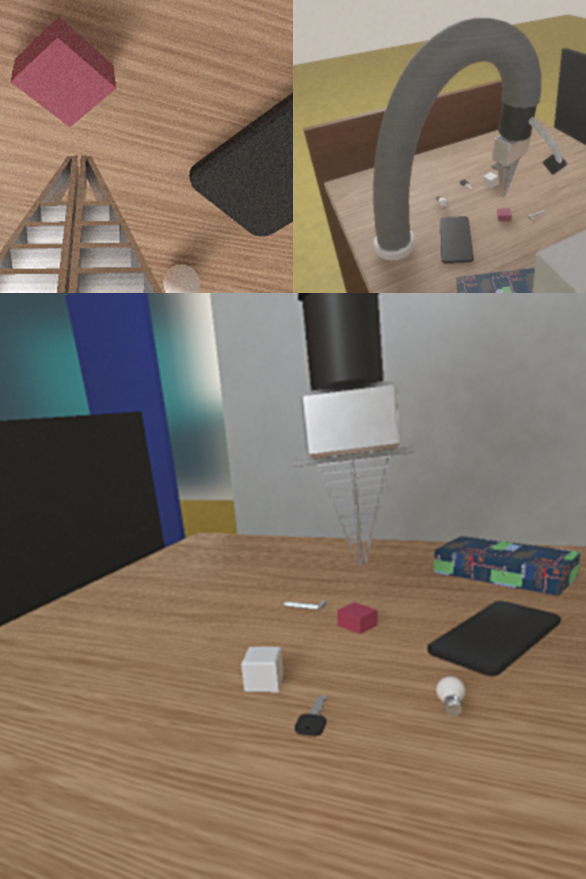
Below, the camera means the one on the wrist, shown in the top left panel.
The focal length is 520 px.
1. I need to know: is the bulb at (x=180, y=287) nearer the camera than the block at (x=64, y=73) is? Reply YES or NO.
NO
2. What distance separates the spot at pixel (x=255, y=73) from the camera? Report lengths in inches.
approx. 9.2 in
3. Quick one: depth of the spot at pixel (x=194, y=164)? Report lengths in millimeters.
approx. 261 mm
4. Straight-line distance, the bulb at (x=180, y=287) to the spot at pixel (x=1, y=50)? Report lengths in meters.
approx. 0.167 m
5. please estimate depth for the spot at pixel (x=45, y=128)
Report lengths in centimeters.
approx. 23.9 cm
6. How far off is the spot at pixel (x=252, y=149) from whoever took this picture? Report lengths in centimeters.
approx. 25.1 cm
